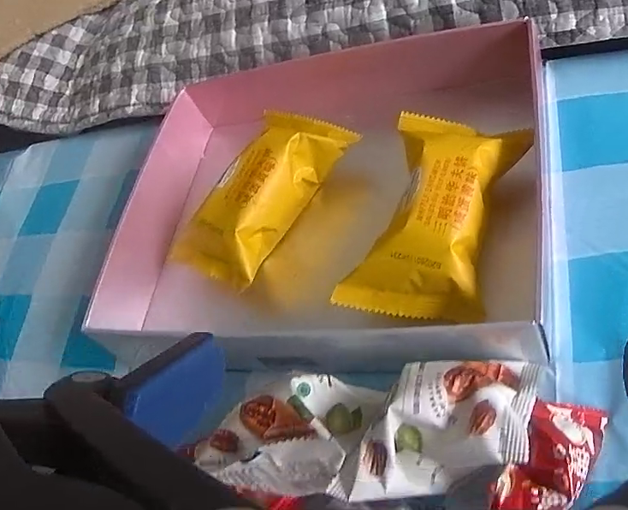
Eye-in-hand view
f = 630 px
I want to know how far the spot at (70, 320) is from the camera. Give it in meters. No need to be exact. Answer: Somewhere near 0.44 m.
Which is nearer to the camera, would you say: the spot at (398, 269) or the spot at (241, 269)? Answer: the spot at (398, 269)
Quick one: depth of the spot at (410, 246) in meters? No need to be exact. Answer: Roughly 0.29 m.
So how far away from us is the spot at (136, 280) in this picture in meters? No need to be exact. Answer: 0.39 m, roughly.
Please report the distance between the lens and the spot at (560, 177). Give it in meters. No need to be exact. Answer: Somewhere near 0.32 m.
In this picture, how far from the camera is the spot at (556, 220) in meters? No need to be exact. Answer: Around 0.31 m.
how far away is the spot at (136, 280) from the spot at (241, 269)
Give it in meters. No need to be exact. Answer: Around 0.09 m.
